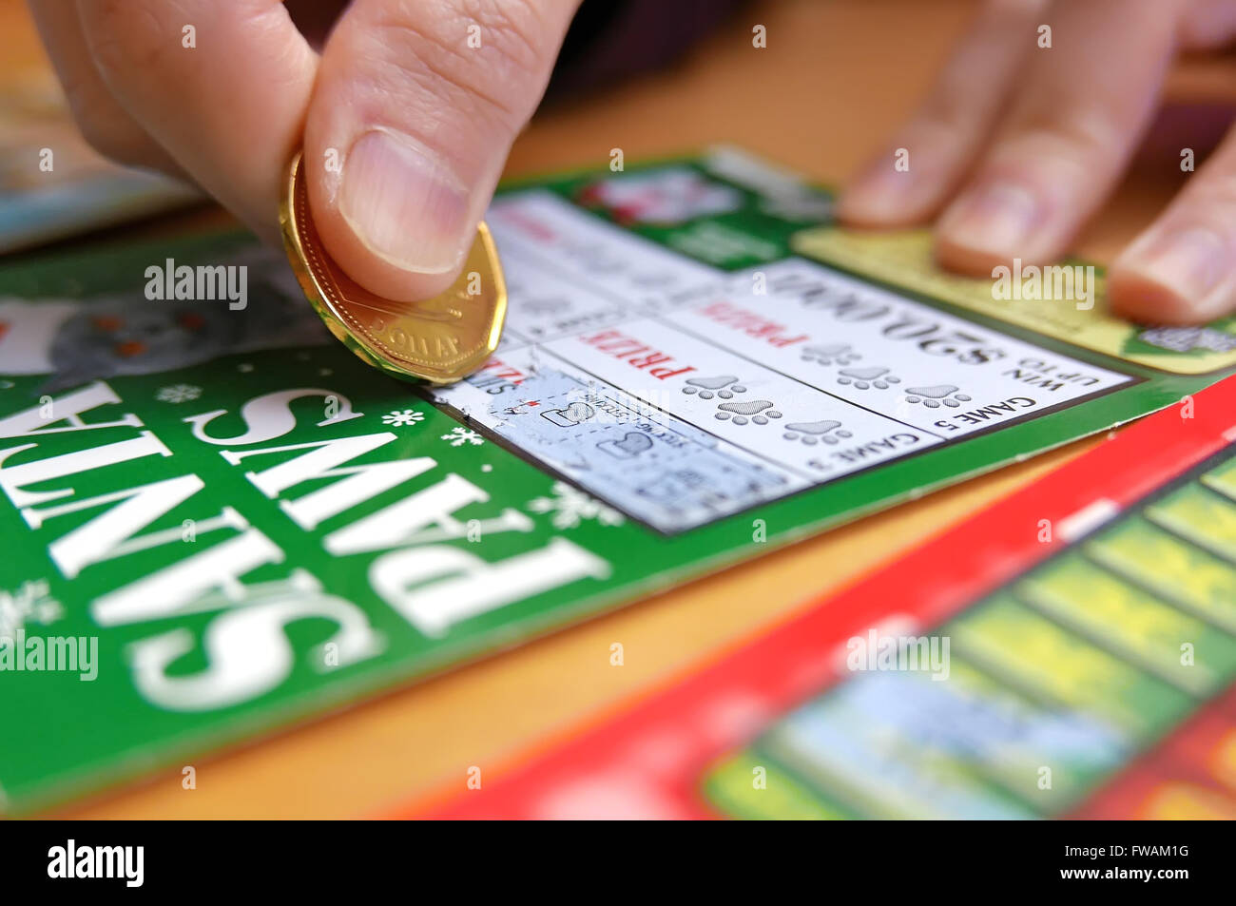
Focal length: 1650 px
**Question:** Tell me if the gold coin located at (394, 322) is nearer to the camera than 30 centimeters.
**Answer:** yes

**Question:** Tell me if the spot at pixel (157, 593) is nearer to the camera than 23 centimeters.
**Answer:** yes

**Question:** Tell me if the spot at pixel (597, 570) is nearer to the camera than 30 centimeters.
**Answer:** yes

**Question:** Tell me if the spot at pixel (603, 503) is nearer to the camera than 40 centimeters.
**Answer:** yes

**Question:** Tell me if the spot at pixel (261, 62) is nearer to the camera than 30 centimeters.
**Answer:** yes

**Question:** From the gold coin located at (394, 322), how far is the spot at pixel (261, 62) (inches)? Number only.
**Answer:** 1.2

